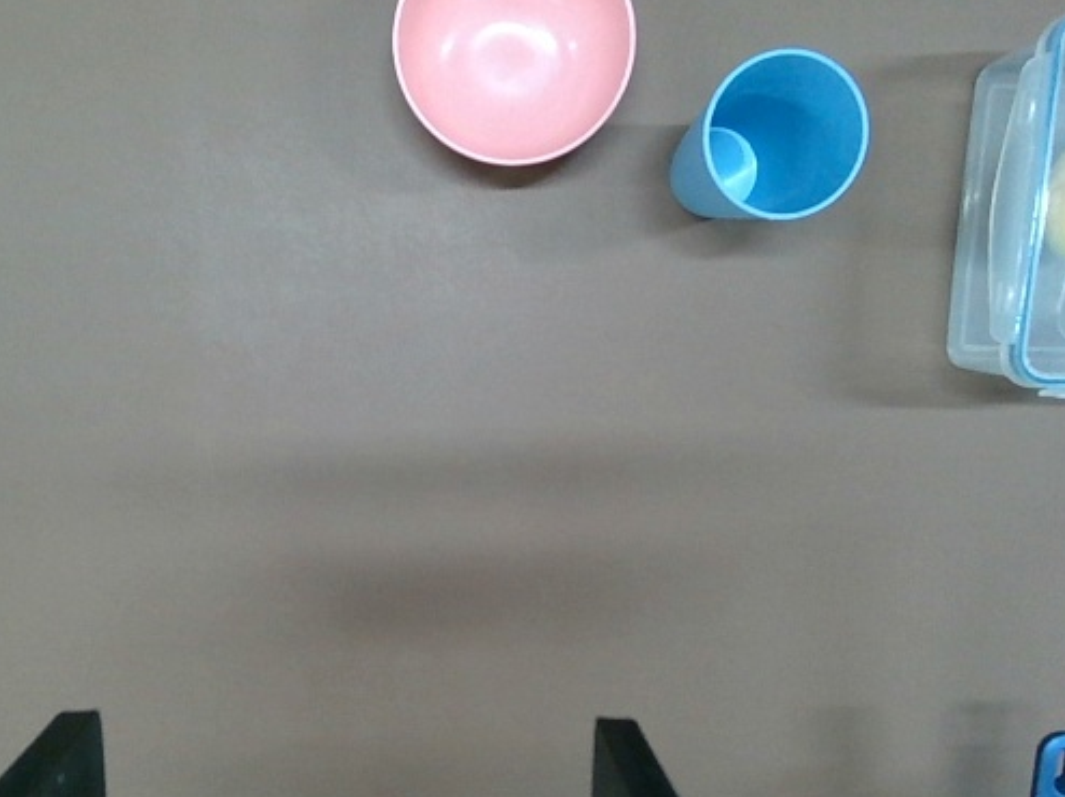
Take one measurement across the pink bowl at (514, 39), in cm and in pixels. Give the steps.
Real size ≈ 13.5 cm
Opposite edges: (393, 38), (634, 38)
Size in pixels = 634 − 393 = 241 px
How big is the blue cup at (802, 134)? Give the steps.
Real size ≈ 8.8 cm
Opposite edges: (686, 134), (867, 134)
Size in pixels = 867 − 686 = 181 px
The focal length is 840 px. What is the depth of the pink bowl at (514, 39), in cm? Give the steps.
Distance = focal length × real size / size in pixels = 840 × 13.5 / 241 = 47.1 cm
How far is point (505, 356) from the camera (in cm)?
53.8
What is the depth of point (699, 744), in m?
0.571
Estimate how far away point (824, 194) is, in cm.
43.2
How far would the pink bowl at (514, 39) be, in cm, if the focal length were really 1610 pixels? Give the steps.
Distance = focal length × real size / size in pixels = 1610 × 13.5 / 241 = 90.2 cm
